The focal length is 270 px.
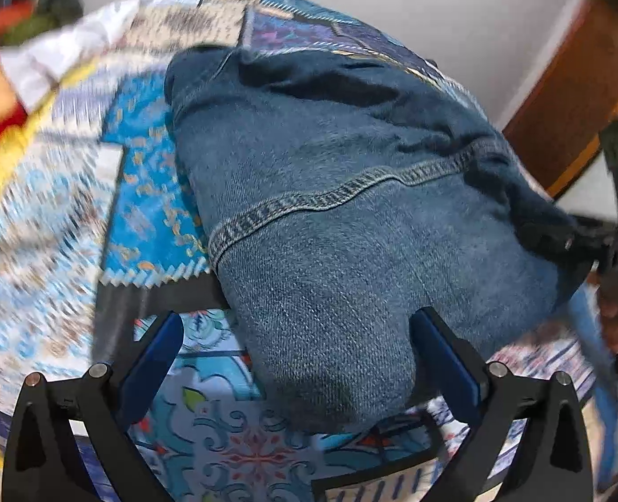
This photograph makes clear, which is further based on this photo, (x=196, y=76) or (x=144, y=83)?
(x=144, y=83)

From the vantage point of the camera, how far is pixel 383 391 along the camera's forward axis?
9.2 centimetres

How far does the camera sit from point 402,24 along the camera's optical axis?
107.0 cm

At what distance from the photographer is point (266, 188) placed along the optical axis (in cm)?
13.7

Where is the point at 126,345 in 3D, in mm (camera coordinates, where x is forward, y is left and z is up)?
(160, 133, -73)

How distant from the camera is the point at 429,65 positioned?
1.587 ft

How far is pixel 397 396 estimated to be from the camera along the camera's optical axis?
0.09m

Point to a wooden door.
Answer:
[571, 95]

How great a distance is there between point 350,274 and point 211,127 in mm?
138

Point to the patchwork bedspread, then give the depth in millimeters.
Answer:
(153, 198), 216 millimeters

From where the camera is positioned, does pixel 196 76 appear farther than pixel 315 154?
Yes

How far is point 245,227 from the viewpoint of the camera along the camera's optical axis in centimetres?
12.8

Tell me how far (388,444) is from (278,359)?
0.08 m

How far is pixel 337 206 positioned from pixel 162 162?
0.653 ft

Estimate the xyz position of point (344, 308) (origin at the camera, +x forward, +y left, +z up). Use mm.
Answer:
(106, -14, -23)

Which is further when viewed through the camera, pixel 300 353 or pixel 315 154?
pixel 315 154

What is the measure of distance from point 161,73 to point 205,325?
0.29 meters

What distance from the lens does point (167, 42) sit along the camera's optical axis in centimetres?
31.1

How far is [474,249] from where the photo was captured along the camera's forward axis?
12.9 cm
